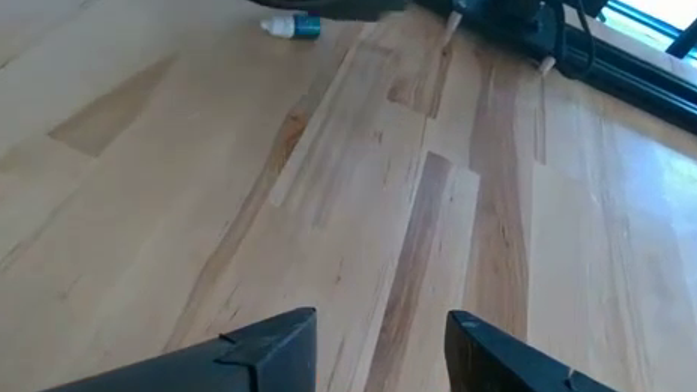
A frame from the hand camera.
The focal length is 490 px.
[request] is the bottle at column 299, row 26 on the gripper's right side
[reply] No
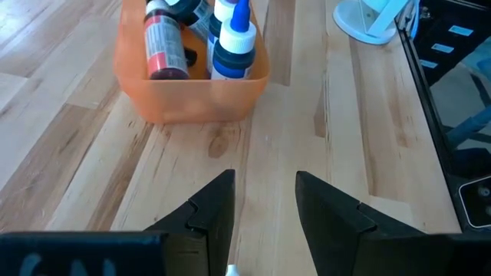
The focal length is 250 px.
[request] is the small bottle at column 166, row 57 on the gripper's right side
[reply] No
